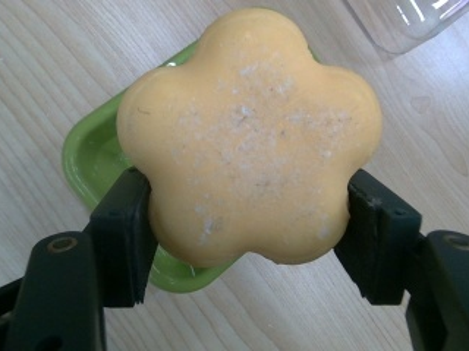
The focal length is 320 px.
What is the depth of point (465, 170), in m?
0.21
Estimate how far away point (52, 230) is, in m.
0.16
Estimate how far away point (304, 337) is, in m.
0.18
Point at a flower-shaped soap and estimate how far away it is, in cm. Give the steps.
Location: (251, 135)
Edges: (187, 62), (329, 250)
Span in the image = √((329 - 187)² + (250 - 62)²) = 236 px
True span ≈ 5.9 cm
Depth = focal length · true span / span in the image = 320 · 5.9 / 236 = 8.0 cm
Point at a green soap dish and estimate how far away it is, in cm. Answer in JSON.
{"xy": [85, 155], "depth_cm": 13.1}
